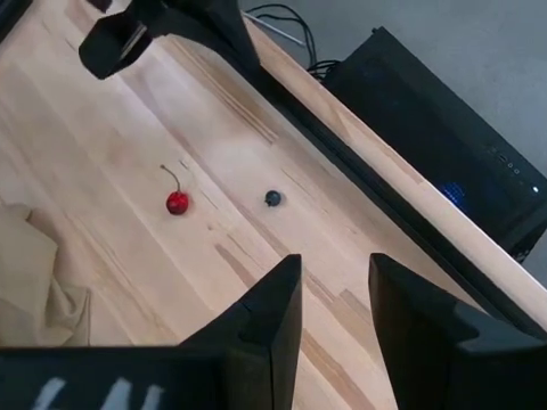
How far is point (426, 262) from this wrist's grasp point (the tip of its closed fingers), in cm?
22.6

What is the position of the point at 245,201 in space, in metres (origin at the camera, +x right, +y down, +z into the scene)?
(-0.026, -0.004, 0.365)

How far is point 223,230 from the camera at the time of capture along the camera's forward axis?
1.214ft

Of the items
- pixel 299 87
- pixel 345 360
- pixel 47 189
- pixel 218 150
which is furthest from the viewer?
pixel 47 189

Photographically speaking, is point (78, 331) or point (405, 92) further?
point (405, 92)

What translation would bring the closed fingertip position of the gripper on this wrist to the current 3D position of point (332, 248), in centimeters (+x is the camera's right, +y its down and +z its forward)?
(3.4, 2.1, 22.4)

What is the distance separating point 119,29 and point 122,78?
0.550 feet

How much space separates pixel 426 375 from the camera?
0.212 feet

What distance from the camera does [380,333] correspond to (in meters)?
0.091

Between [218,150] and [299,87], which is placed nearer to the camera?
[299,87]

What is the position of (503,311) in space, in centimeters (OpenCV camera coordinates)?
(18.1, 8.4, 27.4)

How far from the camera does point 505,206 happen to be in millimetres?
593

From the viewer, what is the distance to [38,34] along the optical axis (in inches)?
19.06

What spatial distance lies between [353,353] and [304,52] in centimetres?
120.5

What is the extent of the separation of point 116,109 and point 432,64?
1061mm

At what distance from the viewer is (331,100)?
345 millimetres

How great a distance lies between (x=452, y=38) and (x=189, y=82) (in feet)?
3.539

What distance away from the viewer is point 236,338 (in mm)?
60

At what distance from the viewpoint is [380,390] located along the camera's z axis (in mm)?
305

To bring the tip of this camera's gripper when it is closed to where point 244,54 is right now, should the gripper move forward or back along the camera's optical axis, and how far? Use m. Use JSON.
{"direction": "forward", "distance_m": 0.180}

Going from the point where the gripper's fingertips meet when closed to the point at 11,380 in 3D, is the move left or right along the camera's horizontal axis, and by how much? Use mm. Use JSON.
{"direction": "left", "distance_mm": 45}

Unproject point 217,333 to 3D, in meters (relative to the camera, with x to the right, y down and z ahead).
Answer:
(-0.009, 0.021, 0.062)

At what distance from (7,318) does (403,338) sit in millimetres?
465

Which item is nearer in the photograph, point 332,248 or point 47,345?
point 332,248

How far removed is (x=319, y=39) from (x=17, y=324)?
1.222 meters

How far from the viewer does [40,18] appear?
48.5 cm

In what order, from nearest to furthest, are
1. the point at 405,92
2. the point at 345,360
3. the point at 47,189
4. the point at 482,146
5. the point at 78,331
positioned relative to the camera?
1. the point at 345,360
2. the point at 78,331
3. the point at 47,189
4. the point at 482,146
5. the point at 405,92
